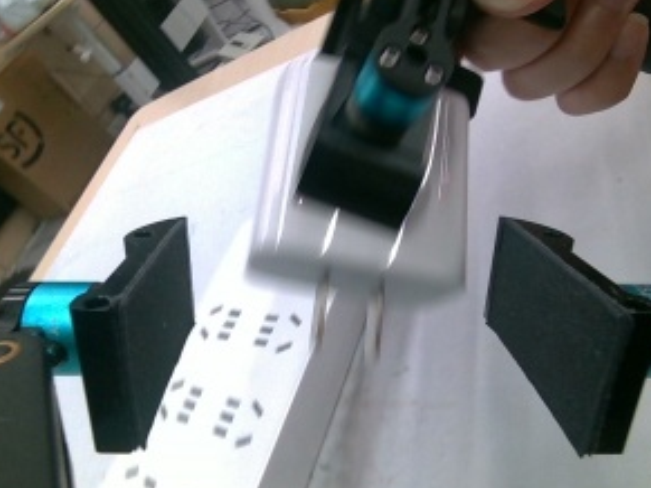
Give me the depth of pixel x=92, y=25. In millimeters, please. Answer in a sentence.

Relative to the camera, pixel x=92, y=25 sits at a depth of 2083mm.

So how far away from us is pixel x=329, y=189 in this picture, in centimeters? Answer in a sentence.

Looking through the camera, pixel x=329, y=189 is about 12.8cm away.

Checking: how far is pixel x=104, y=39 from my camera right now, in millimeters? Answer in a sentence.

Pixel x=104, y=39 sits 2119mm from the camera.

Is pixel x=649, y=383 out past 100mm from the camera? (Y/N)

Y.

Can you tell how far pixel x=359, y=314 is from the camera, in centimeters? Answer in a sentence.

Measured from the camera, pixel x=359, y=314 is 23.1cm away.

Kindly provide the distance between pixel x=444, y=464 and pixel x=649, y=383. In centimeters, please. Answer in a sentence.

The Euclidean distance from pixel x=444, y=464 to pixel x=649, y=383 measures 7.4cm.

